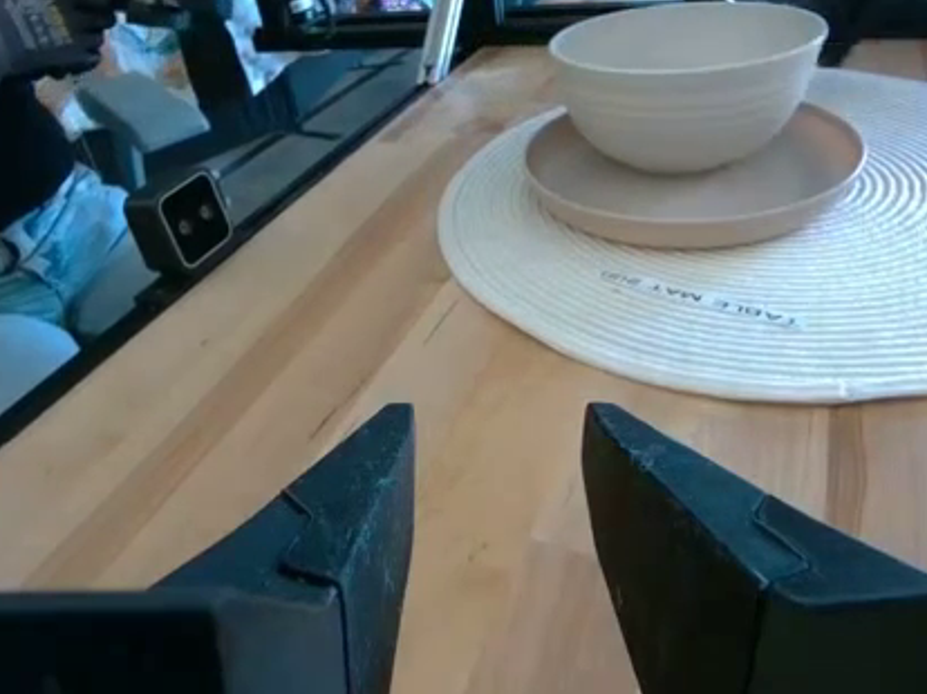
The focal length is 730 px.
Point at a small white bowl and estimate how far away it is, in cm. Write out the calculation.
Pixel: (681, 74)
Opposite edges: (556, 87), (807, 87)
Apparent size = 807 - 556 = 251 px
Physical size ≈ 12.8 cm
Distance = focal length * physical size / apparent size = 730 * 12.8 / 251 = 37.2 cm
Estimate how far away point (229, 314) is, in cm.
37.5
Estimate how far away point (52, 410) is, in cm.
32.8
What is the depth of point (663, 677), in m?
0.08
